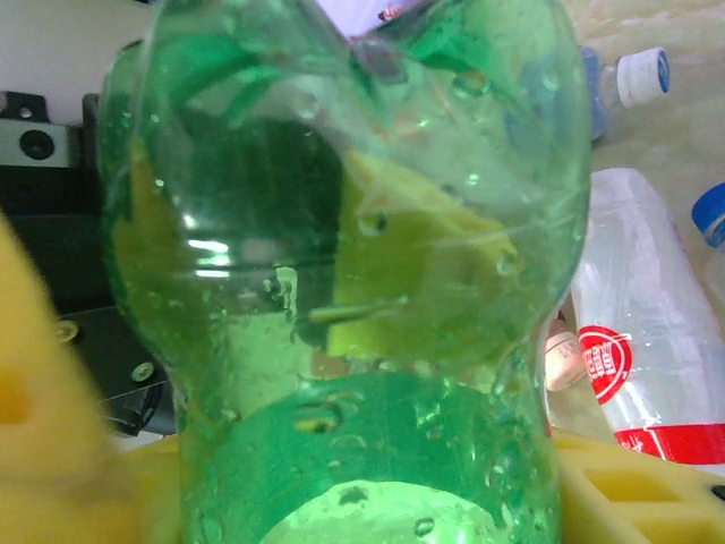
**Are the camera and the surface at column 586, row 228 separated by more than 13 cm? (yes/no)**
yes

**Range to the surface at column 571, row 401 in centimeters? Just the number.**
24.9

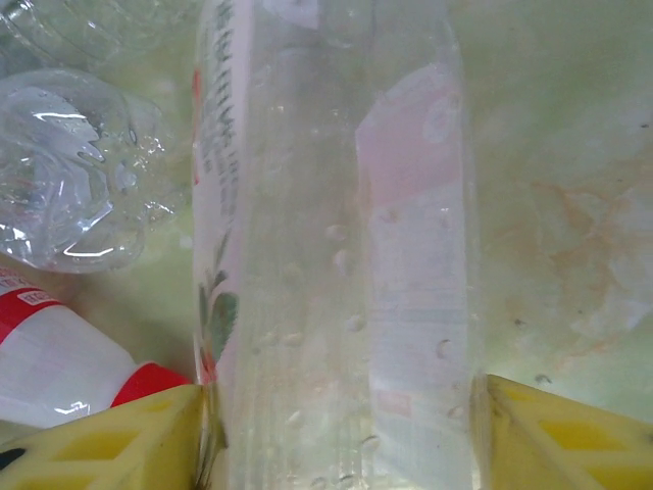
**Are the camera and the surface at column 49, row 305 separated by more than 10 cm? (yes/no)**
yes

**Range to the surface at column 164, row 296 in centimeters? Just the number.**
16.1

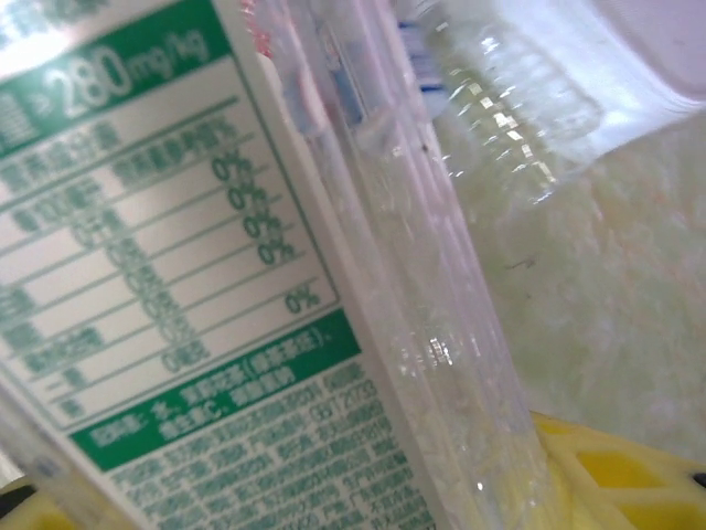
**Are the camera and the surface at column 660, row 140 separated by more than 17 cm? (yes/no)**
yes

**Range to the surface at column 635, row 484 in centimeters? Just the number.**
6.0

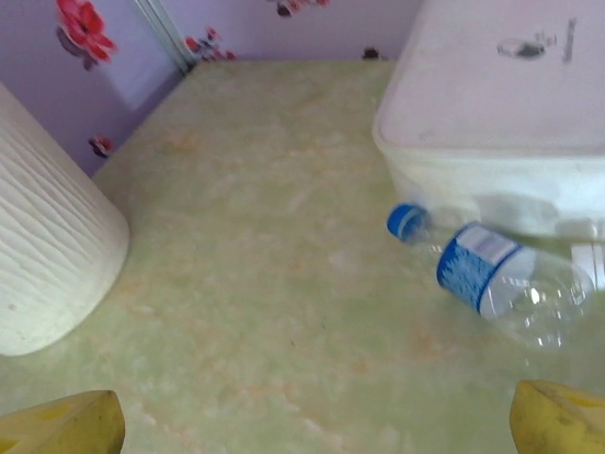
**Are the camera and the surface at column 226, row 14 separated by more than 30 cm? (yes/no)**
yes

**Range to the surface at column 517, row 280 in centimeters? Just the number.**
29.6

